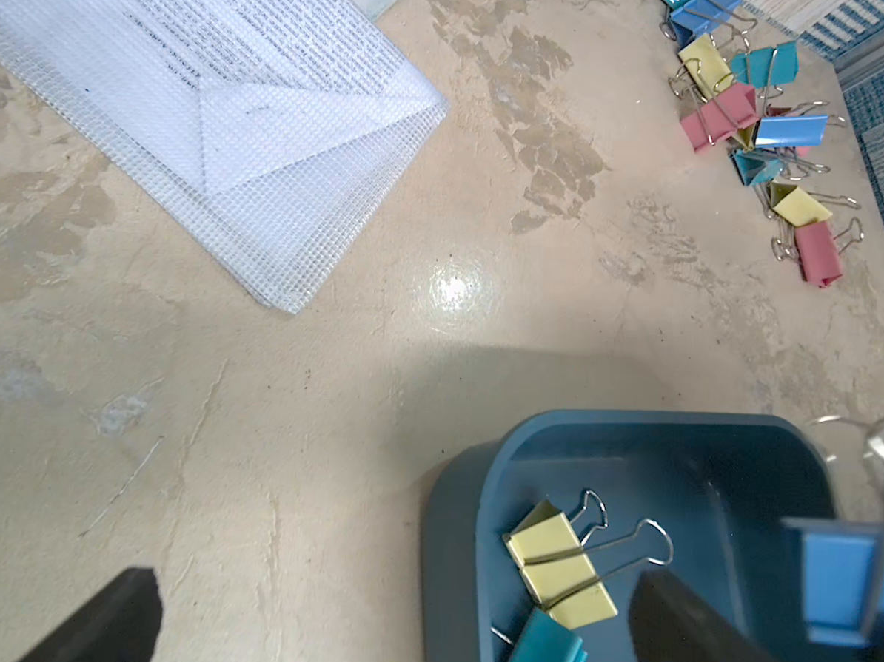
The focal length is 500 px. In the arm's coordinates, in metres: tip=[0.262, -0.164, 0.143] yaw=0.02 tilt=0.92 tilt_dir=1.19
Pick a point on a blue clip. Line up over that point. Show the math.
Blue clip: at (550, 658)
Spot straight below the gripper: (263, 550)
Offset right in the picture ≈ 0.124 m
Offset up in the picture ≈ -0.044 m
Picture right, in the arm's axes = (cos(yaw), sin(yaw)) = (cos(0.02), sin(0.02)) = (1.000, 0.020)
Picture up, in the arm's axes = (-sin(yaw), cos(yaw)) = (-0.020, 1.000)
Move = offset right * picture right + offset up * picture up = 0.124 * (1.000, 0.020) + (-0.044) * (-0.020, 1.000) = (0.125, -0.042) m
New position = tip + move = (0.262, -0.164) + (0.125, -0.042) = (0.387, -0.206) m
Distance to move = sqrt(0.125^2 + (-0.042)^2) = 0.132 m
Lined up before the move (within 0.02 m)? 0.132 >= 0.02, so no
